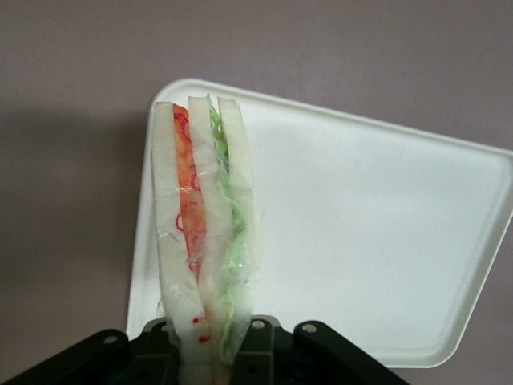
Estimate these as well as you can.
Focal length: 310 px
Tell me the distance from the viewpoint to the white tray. 12.8 in from the camera.
